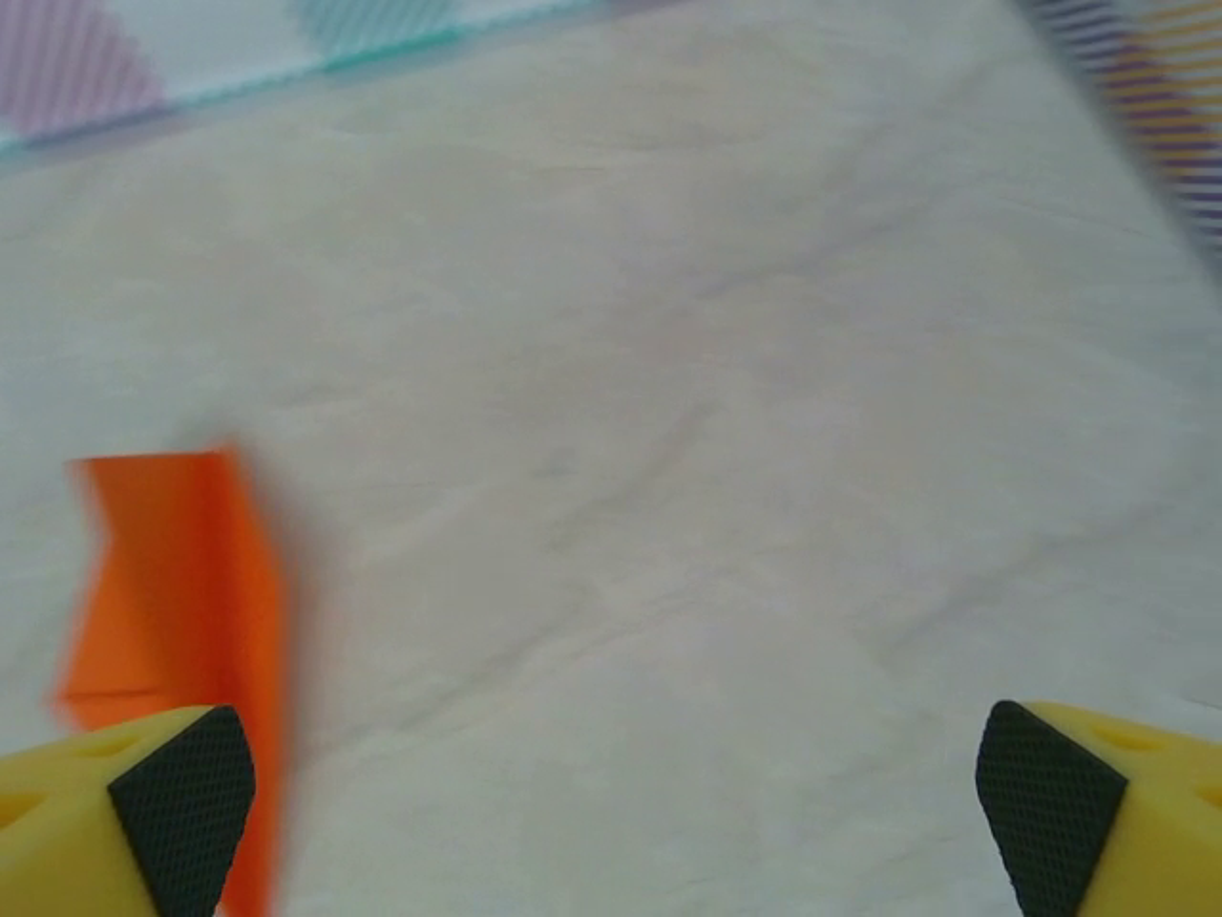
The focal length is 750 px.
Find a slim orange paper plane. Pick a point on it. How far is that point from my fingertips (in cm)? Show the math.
Where the fingertips would meet: pixel (613, 744), depth ≈ 9.3 cm
Slim orange paper plane: pixel (184, 606), depth ≈ 29.1 cm
Forward = object depth − fingertip depth = 29.1 − 9.3 = 19.8 cm
Right of the fingertips ≈ -16.5 cm
Down from the fingertips ≈ 2.2 cm
Total distance = √(forward² + right² + down²) = √(19.8² + (-16.5)² + 2.2²) = 25.9 cm
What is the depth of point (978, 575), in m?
0.297
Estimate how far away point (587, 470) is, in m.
0.321
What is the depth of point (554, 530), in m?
0.312
